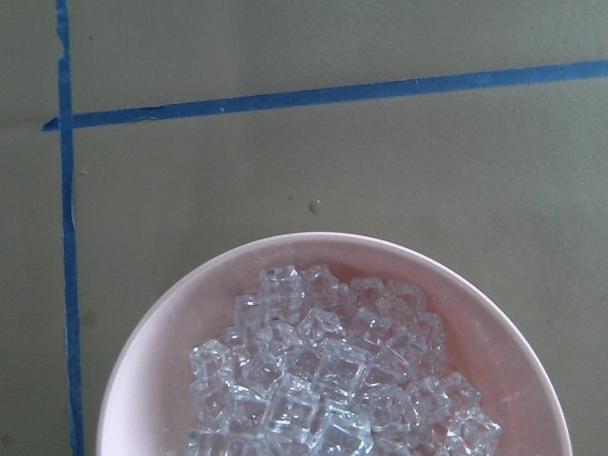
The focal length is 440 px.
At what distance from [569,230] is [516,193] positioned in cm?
3.9

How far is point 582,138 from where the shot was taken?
270 millimetres

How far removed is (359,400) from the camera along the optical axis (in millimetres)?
237

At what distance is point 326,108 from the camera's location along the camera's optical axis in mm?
289

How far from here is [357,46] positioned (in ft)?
0.942

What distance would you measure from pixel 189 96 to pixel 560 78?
0.239 metres

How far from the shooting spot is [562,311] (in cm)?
27.0

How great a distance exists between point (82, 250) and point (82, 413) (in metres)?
0.114

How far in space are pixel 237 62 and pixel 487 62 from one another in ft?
0.532

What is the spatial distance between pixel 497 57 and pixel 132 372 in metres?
0.278

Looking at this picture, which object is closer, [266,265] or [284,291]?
[266,265]

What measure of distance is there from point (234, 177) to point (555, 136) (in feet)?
0.674

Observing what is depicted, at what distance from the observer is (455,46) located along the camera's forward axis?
280 millimetres

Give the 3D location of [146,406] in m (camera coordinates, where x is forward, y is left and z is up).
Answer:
(0.228, 0.082, -0.094)

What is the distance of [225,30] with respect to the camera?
298mm

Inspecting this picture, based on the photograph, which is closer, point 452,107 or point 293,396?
point 293,396

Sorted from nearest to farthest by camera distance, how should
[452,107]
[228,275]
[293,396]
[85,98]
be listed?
[228,275] < [293,396] < [452,107] < [85,98]

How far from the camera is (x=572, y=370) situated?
269 mm

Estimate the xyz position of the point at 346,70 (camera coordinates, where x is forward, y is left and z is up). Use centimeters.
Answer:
(28.8, -2.7, 10.2)

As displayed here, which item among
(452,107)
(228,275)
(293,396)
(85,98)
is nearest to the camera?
(228,275)

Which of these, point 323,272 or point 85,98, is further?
point 85,98

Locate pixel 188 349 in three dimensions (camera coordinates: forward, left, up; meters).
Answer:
(0.248, 0.066, -0.069)

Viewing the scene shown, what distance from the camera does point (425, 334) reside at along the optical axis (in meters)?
0.240
